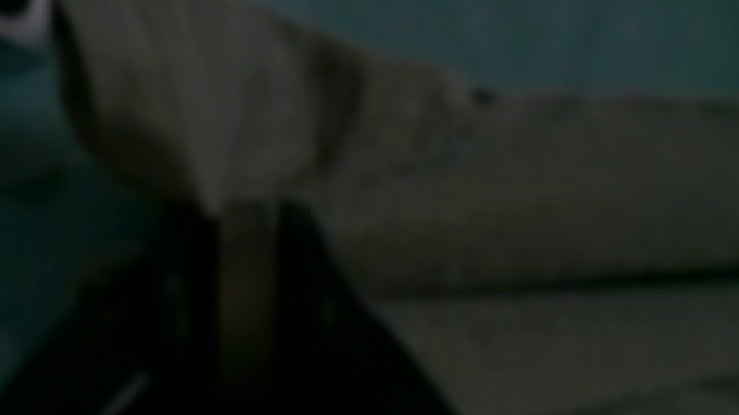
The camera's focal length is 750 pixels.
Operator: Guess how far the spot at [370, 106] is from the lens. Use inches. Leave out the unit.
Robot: 5.7
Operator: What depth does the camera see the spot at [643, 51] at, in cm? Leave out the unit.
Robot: 16.9
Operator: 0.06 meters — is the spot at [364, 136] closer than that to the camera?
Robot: no
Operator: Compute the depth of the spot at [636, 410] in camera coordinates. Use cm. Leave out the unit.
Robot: 17.2
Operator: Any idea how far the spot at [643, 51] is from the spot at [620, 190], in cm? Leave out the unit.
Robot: 2.9
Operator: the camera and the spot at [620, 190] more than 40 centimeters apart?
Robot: no
